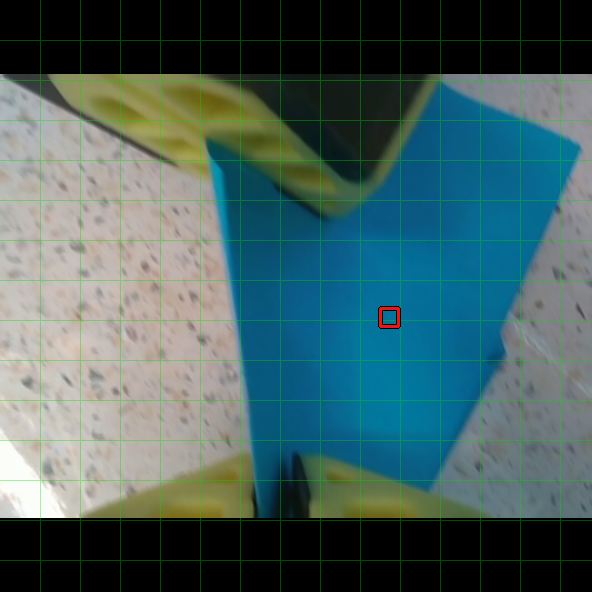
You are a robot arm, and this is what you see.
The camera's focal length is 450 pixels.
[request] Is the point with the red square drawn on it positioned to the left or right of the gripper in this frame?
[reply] Right
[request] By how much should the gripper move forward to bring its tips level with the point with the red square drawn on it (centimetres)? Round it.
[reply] About 4 centimeters
